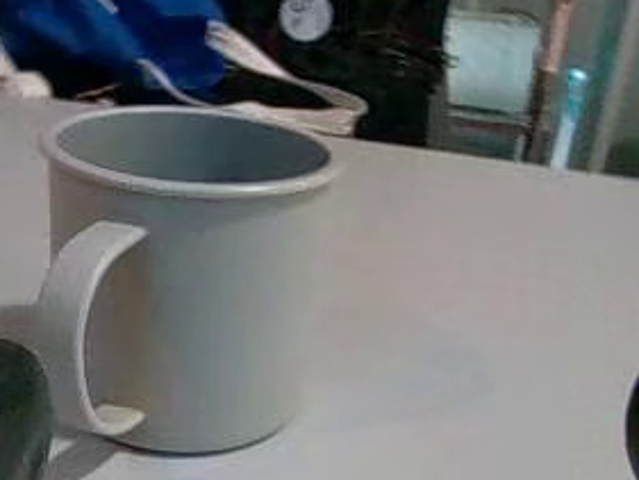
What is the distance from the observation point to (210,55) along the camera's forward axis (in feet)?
2.598

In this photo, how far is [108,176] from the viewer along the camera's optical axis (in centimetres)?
23.1

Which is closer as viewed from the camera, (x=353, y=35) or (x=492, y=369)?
(x=492, y=369)

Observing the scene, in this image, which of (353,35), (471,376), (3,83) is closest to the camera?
(471,376)

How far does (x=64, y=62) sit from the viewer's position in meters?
0.763

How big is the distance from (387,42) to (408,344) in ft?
2.174

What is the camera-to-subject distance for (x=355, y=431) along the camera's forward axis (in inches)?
11.31

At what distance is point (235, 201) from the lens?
0.763ft

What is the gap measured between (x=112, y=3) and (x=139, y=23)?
28 mm

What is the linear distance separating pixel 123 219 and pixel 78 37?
576mm

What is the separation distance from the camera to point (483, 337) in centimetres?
36.5

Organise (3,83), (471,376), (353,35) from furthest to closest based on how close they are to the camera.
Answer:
(353,35) → (3,83) → (471,376)

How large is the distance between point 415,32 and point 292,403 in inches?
30.77

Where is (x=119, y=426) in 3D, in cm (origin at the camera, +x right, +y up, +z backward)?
(-5.4, -5.0, -24.0)

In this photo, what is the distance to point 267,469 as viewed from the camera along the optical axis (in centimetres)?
26.1

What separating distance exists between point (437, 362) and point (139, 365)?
0.134 meters

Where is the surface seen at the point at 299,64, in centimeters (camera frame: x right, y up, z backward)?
(-2.1, 16.7, -90.7)

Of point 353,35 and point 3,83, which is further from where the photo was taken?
point 353,35

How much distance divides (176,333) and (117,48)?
1.846 ft

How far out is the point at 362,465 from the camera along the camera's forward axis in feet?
0.885

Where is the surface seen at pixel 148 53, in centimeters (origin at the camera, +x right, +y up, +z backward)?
(-14.3, 15.4, -77.6)

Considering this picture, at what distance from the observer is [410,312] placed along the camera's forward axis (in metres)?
0.380
